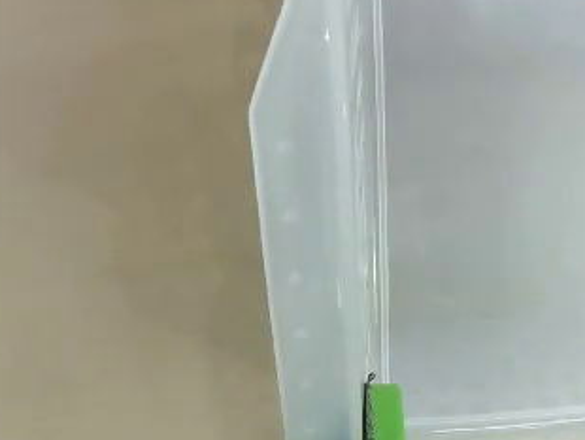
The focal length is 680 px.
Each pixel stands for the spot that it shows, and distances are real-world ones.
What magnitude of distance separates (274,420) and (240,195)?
0.252 feet

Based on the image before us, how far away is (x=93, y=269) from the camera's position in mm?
189

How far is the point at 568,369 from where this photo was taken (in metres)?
0.193

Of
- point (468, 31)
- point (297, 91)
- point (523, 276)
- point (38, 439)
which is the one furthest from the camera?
point (38, 439)

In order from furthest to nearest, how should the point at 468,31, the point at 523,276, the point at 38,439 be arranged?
the point at 38,439
the point at 523,276
the point at 468,31

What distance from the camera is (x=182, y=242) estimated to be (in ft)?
0.603

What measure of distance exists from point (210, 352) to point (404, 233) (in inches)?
2.67

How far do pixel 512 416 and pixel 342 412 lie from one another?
113 millimetres

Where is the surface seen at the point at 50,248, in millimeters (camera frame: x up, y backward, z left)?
(-8, -187, 69)

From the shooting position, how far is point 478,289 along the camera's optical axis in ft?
0.605

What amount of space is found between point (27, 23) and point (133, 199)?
54 millimetres

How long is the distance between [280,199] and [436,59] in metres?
0.080

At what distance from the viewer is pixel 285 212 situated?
9.7 centimetres

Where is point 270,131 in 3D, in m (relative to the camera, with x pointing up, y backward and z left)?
(0.012, -0.093, 0.003)

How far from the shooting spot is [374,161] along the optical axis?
0.558 feet

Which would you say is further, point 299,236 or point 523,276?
point 523,276

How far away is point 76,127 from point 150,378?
0.081 m

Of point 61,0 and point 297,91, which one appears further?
point 61,0

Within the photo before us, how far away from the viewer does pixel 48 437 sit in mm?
220

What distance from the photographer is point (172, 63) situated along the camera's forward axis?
16.3 cm

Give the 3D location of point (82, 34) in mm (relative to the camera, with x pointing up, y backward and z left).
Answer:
(46, -161, 53)

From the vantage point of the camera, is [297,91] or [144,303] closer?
[297,91]

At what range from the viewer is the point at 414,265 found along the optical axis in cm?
18.2
